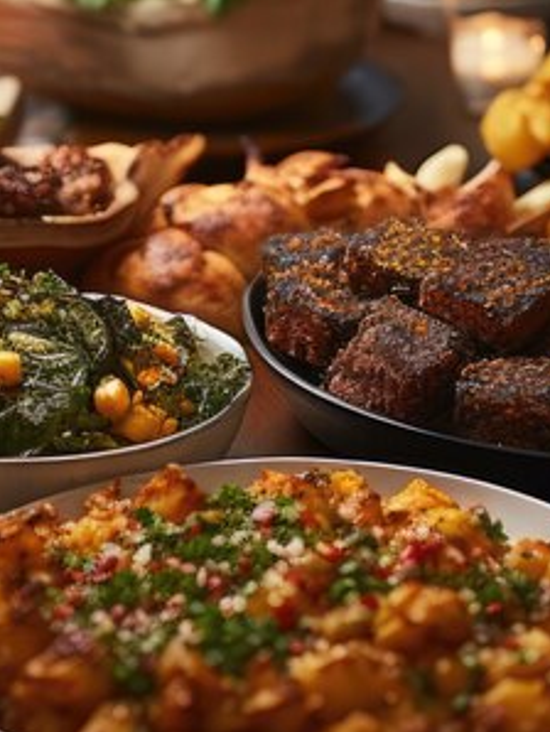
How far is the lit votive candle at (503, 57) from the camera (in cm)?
245.9
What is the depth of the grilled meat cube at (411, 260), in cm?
162.2
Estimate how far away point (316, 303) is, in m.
1.604
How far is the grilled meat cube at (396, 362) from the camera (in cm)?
149.9
